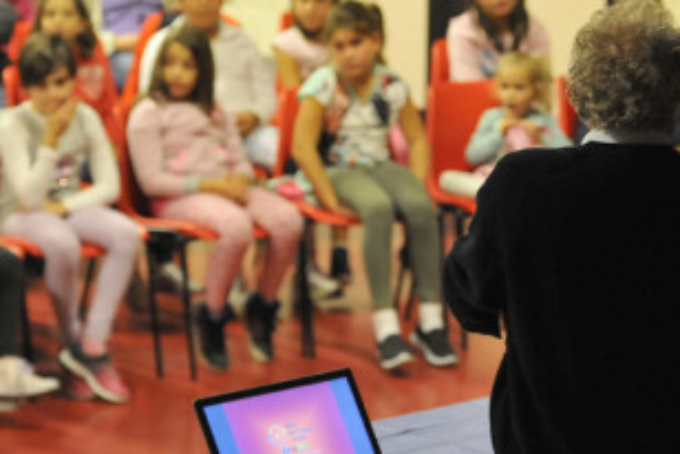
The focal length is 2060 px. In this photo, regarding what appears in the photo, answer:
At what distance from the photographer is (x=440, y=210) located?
654 cm

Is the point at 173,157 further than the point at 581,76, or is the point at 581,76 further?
the point at 173,157

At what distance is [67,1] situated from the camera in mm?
6596

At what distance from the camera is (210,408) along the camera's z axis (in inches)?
137

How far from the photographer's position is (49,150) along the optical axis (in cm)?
587

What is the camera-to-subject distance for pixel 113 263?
19.6 ft

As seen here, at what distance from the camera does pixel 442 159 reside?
6681 millimetres

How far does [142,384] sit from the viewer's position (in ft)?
19.8

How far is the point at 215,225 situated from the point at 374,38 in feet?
2.59

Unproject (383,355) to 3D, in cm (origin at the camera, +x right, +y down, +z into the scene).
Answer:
(13, 39, 624)

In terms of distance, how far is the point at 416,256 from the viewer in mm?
6412

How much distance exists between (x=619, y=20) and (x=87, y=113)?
11.5 ft

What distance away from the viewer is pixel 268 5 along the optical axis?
9738 millimetres

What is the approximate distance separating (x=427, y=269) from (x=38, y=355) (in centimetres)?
122

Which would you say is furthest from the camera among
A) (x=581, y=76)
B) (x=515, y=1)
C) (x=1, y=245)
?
(x=515, y=1)

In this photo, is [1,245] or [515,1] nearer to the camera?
[1,245]

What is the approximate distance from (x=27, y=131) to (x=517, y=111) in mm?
1532

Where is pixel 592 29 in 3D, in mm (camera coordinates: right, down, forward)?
(335, -262, 2735)

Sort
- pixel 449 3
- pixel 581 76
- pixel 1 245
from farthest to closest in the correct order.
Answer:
pixel 449 3, pixel 1 245, pixel 581 76

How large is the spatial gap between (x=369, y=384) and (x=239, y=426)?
2572 mm

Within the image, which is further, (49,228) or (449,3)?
(449,3)

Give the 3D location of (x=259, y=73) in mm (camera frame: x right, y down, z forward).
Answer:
(-276, -525, 7052)

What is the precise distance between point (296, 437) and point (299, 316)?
3.21 meters
